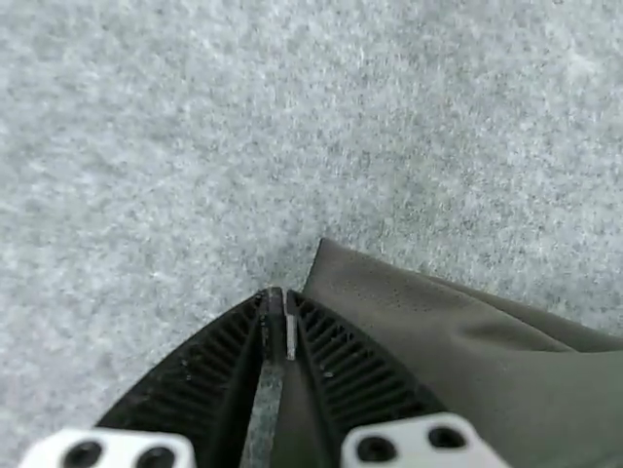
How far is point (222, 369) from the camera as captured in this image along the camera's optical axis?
0.097 meters

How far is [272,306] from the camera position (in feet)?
0.413

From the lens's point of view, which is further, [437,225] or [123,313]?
[437,225]

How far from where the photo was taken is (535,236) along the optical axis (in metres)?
0.178

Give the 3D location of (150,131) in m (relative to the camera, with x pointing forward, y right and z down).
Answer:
(0.135, -0.046, -0.030)

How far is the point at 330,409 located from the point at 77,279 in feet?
0.274

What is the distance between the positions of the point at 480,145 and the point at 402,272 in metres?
0.060

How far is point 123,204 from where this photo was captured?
0.132 metres

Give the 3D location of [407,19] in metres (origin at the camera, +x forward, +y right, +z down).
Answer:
(0.161, 0.039, -0.076)

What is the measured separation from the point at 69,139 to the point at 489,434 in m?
0.164

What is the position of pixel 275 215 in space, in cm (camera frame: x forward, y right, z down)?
(14.5, -0.8, -0.4)

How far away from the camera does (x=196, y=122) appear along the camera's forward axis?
0.455 feet

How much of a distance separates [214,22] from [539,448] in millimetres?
180

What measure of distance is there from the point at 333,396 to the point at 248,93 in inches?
3.84

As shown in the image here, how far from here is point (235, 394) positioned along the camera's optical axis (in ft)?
0.296

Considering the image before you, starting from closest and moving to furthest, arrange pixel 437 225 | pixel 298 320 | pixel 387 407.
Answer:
pixel 387 407
pixel 298 320
pixel 437 225

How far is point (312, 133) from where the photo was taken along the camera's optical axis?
0.149 metres

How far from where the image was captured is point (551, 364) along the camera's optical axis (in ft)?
0.524

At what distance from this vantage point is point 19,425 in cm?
12.3

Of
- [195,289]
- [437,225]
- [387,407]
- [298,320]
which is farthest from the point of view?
[437,225]

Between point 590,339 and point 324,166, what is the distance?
12.0cm

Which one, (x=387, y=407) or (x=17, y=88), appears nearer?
(x=387, y=407)

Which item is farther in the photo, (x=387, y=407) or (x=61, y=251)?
(x=61, y=251)
